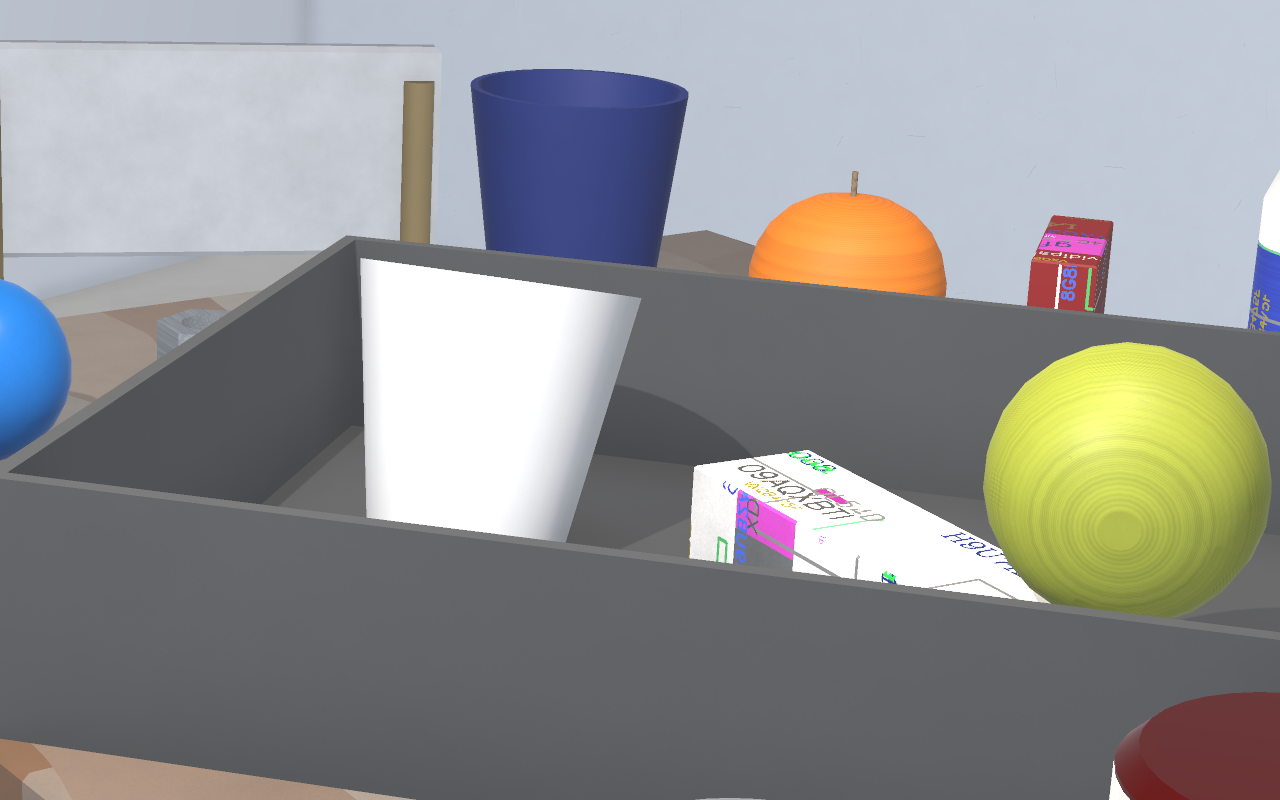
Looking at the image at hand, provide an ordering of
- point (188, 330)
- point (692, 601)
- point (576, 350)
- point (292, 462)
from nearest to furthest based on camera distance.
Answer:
point (692, 601) < point (576, 350) < point (292, 462) < point (188, 330)

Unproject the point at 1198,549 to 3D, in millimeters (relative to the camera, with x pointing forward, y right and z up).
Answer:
(689, 147, -39)

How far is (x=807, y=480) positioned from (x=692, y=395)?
0.133 meters

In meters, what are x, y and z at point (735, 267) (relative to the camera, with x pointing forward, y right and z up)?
(1.274, 0.046, 0.064)

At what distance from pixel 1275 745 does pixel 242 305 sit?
0.473 metres

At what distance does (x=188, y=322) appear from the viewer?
1.061 m

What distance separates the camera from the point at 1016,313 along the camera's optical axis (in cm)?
92.3

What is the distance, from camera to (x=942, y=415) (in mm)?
939

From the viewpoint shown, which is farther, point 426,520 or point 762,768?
point 426,520

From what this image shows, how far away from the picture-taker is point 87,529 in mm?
692

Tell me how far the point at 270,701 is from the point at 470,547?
0.240 ft

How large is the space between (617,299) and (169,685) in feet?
0.670

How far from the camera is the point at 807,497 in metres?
0.816

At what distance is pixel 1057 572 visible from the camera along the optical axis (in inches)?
27.57

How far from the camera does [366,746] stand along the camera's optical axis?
27.22 inches

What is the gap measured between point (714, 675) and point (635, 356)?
12.10 inches

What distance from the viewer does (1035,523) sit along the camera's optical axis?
69.7cm

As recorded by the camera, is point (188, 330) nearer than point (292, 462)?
No

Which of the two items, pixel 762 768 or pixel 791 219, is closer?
pixel 762 768

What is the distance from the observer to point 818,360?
94.4 cm

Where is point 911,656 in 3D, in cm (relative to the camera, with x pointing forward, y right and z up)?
(65.1, 6.7, -6.4)

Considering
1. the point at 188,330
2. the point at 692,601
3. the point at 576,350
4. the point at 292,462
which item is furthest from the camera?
the point at 188,330

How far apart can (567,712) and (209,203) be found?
1.728m
